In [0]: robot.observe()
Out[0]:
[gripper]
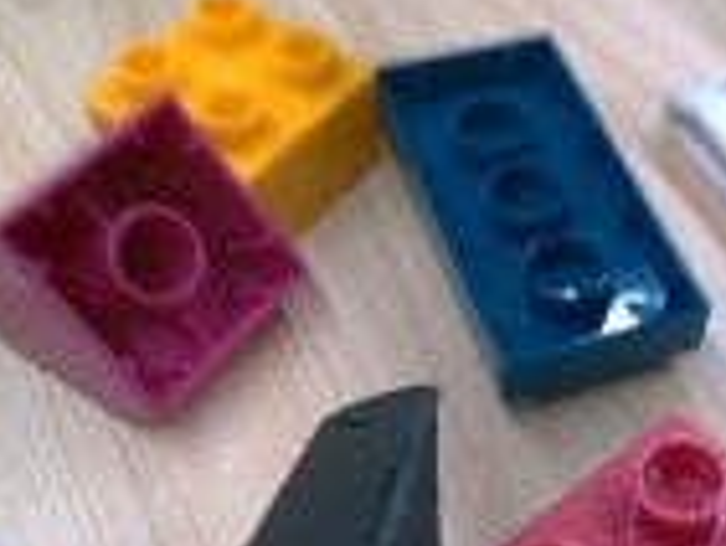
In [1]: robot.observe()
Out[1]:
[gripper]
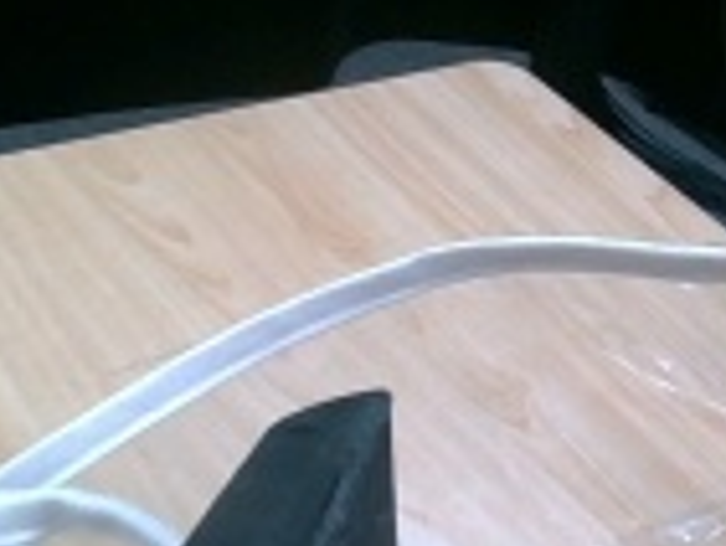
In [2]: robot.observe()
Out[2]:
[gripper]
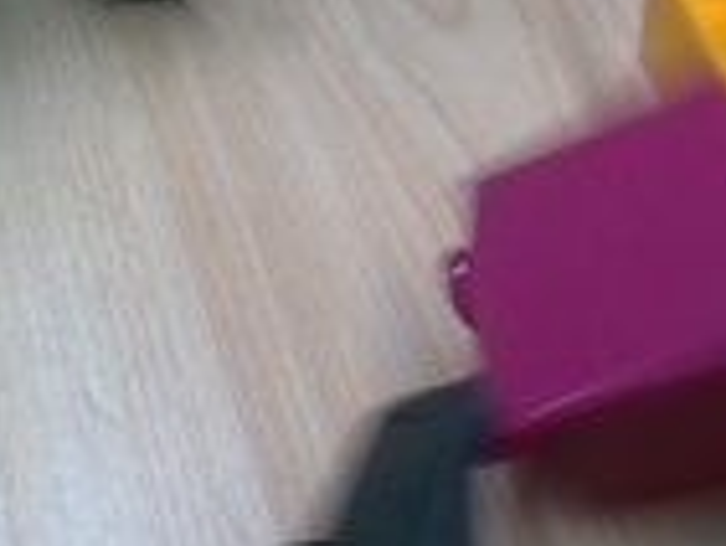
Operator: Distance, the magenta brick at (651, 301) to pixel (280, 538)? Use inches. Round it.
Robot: 2 in.
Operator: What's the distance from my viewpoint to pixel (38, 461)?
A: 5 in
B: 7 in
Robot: A
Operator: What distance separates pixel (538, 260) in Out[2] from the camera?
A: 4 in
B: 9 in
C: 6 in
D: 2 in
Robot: A
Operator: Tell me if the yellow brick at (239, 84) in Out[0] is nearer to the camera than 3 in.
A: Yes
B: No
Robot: B
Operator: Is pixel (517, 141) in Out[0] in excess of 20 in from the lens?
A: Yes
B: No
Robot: B
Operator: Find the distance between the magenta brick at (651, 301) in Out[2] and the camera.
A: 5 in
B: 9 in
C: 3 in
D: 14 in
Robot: C
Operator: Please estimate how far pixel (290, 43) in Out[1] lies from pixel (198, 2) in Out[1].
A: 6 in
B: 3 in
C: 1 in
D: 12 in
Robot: A
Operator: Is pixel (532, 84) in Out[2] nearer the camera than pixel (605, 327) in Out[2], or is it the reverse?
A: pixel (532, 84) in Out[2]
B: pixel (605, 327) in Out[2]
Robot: B
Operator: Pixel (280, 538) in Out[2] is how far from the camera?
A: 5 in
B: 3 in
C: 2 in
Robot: A
